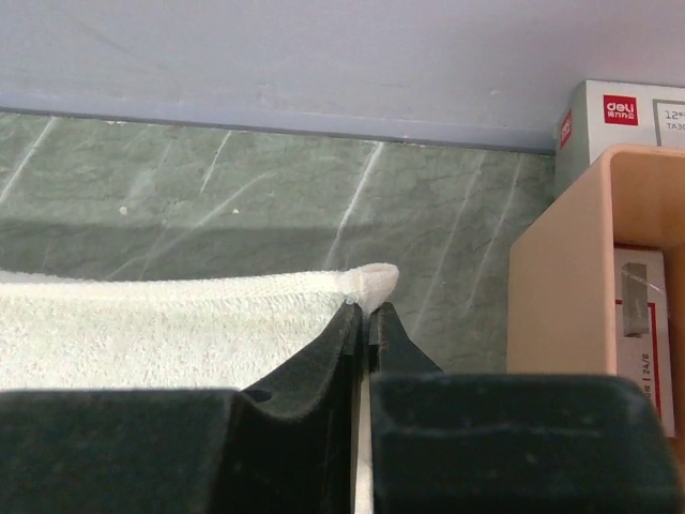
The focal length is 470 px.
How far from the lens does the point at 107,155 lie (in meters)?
0.217

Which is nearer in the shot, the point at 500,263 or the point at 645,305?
the point at 645,305

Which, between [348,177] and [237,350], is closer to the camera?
[237,350]

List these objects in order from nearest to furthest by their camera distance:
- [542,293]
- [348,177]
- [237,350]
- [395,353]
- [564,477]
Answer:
[564,477], [395,353], [542,293], [237,350], [348,177]

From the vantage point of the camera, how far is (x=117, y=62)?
7.58 inches

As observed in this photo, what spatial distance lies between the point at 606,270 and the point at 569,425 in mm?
84

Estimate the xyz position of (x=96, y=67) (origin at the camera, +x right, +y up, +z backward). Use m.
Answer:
(-0.099, 0.077, -0.197)

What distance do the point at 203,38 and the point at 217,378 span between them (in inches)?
4.92

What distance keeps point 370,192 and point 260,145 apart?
5.4 cm

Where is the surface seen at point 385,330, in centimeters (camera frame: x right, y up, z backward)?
(1.1, -1.7, -11.0)

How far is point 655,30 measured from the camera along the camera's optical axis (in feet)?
0.453

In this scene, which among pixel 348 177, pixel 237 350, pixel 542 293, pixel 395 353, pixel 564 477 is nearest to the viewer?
pixel 564 477

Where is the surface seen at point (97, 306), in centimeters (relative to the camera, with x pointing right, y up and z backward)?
(-9.2, -1.9, -18.5)

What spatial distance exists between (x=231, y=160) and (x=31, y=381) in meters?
0.116

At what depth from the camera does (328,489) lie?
0.063 m

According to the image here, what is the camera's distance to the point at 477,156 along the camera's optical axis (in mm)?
202

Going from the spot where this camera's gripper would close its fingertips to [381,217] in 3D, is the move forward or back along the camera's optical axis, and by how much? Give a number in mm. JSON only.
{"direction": "forward", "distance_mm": 50}

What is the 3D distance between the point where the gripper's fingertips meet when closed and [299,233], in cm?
6.5

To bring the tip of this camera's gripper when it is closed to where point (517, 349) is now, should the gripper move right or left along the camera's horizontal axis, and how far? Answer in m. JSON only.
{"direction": "right", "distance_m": 0.056}

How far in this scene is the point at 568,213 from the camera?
0.127 meters

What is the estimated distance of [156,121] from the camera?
22.0cm

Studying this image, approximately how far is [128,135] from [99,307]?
0.082 metres

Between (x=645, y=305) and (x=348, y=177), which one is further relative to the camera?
(x=348, y=177)

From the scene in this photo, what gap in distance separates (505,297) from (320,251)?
0.262 ft

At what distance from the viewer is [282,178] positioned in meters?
0.207

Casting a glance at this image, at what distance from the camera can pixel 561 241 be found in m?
0.131

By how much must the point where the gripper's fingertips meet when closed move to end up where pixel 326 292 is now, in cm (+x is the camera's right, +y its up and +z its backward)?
(-1.4, 0.5, -1.7)
